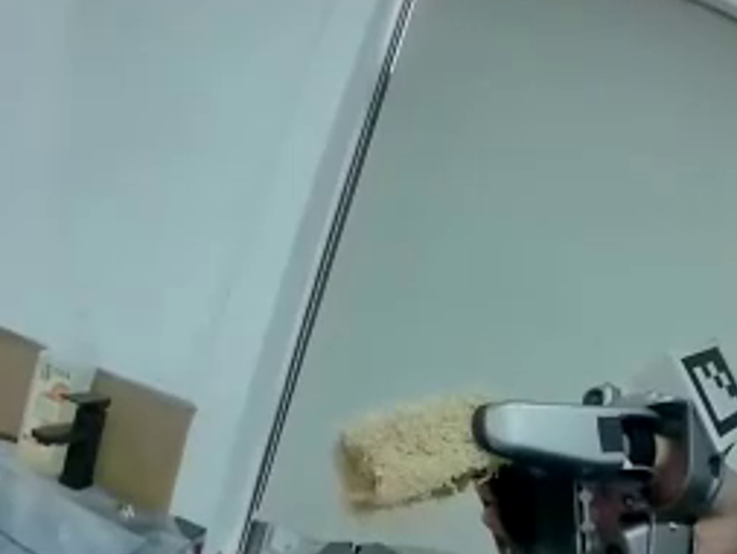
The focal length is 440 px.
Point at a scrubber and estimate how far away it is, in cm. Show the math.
Pixel: (412, 447)
Edges: (335, 469), (472, 440)
Span in the image = sqrt((472 - 335)^2 + (469 - 440)^2) = 140 px
Actual span: about 7.0 cm
Depth = focal length * actual span / span in the image = 440 * 7.0 / 140 = 22.0 cm
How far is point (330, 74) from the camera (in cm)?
85.9
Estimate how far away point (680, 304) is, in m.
0.95
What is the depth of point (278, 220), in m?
0.82
